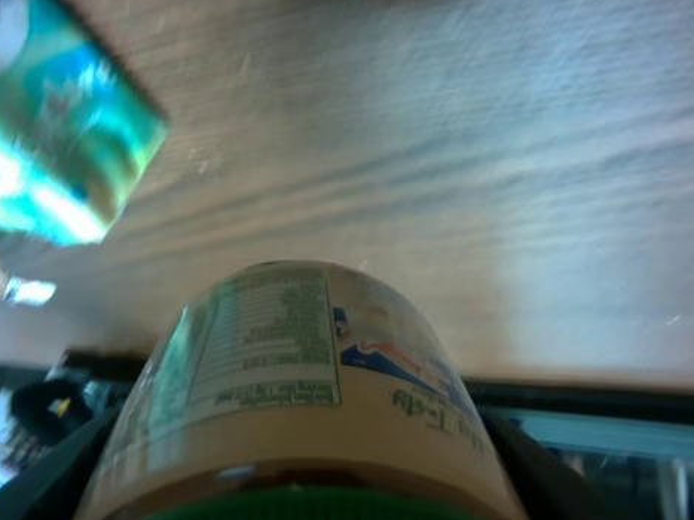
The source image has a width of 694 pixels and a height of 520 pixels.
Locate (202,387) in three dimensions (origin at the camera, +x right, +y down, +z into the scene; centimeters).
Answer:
(-2.0, 1.8, 6.6)

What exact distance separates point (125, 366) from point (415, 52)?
0.399 meters

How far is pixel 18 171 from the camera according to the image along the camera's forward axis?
12.5 cm

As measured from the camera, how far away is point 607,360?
25.1 cm

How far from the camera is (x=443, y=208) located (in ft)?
0.593

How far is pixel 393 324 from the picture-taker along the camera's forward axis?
82mm

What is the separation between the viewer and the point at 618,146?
144mm

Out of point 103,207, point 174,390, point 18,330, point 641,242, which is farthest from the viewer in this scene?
point 18,330

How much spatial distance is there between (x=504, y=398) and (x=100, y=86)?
0.878 ft

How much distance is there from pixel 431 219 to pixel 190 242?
4.79 inches

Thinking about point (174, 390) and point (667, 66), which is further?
point (667, 66)

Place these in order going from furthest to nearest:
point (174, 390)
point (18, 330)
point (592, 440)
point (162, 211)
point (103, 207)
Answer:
point (18, 330) → point (592, 440) → point (162, 211) → point (103, 207) → point (174, 390)

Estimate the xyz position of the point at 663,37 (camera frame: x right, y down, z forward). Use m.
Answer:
(0.074, -0.052, 0.117)

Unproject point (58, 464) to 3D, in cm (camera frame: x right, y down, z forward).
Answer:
(-4.0, 2.9, 6.4)

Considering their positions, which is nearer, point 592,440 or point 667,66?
point 667,66

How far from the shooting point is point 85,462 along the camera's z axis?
66mm

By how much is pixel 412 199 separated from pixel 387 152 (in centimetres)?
2.5

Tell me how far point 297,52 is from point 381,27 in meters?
0.025

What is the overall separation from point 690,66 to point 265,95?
0.114m

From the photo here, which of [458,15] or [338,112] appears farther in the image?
[338,112]

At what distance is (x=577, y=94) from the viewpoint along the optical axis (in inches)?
5.22

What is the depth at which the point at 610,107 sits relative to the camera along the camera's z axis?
0.134 metres

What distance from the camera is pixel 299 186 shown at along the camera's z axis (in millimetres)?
185
